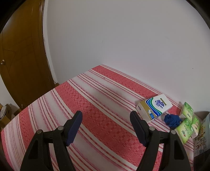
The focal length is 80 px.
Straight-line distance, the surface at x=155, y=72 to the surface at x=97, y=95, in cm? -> Approximately 21.3 centimeters.
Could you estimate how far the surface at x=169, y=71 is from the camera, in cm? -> The camera is 19.6 centimeters from the surface at x=169, y=71.
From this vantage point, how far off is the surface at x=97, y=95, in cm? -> Somewhere near 24.1 centimeters.
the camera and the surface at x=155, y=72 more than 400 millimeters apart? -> No
